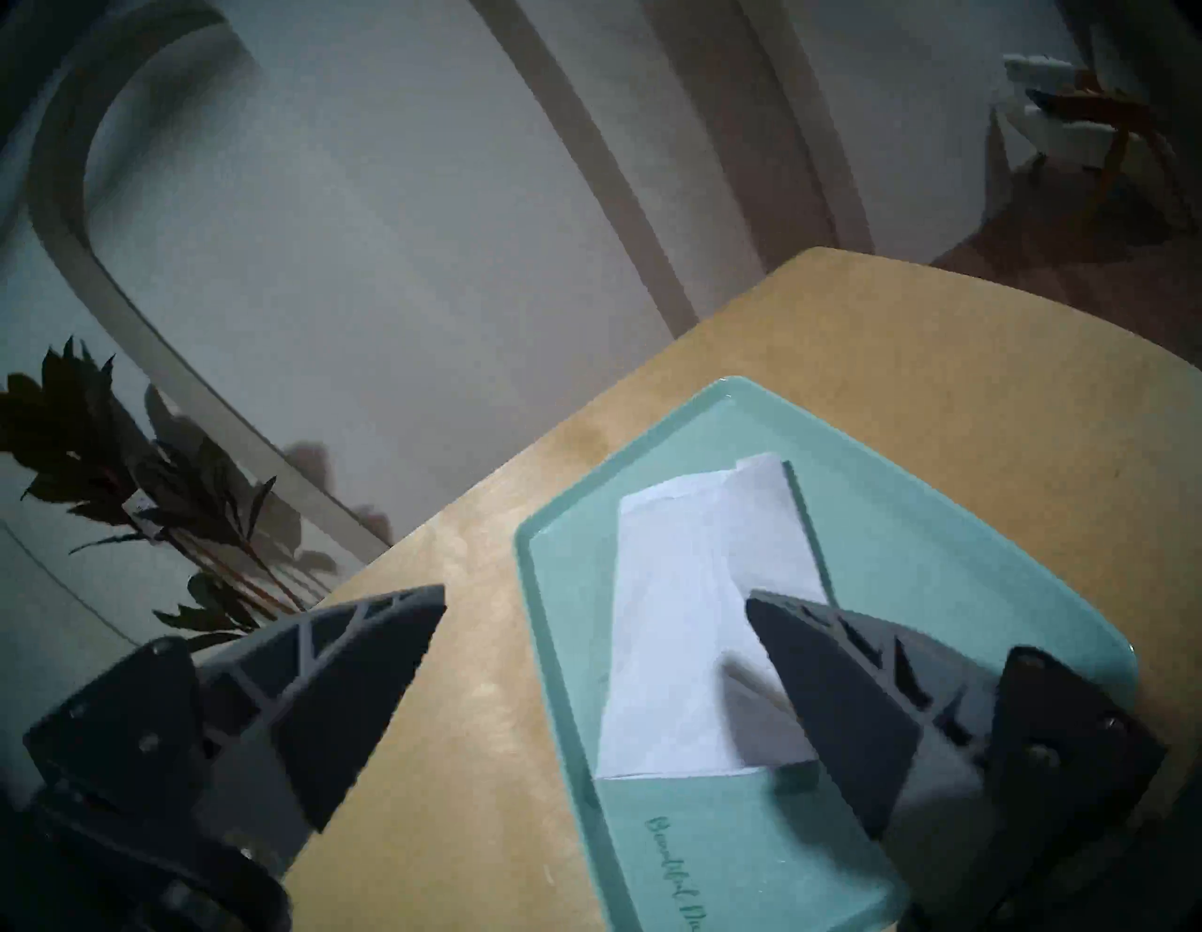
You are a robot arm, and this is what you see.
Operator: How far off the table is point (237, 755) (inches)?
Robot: 8.1 inches
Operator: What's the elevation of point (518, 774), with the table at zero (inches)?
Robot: 0.0 inches
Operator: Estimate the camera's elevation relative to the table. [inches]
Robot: 9.3 inches
